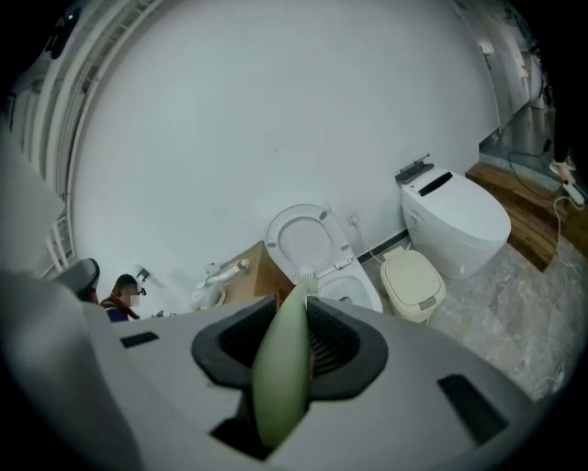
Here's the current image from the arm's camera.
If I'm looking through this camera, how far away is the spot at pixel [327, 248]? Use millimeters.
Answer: 658
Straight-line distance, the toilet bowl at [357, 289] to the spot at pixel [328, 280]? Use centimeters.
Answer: 16
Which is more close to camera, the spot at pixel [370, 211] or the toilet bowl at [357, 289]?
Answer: toilet bowl at [357, 289]
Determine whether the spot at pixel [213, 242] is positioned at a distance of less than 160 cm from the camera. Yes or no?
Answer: yes
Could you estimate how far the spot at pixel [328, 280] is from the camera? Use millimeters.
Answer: 712
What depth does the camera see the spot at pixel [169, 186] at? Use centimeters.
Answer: 67
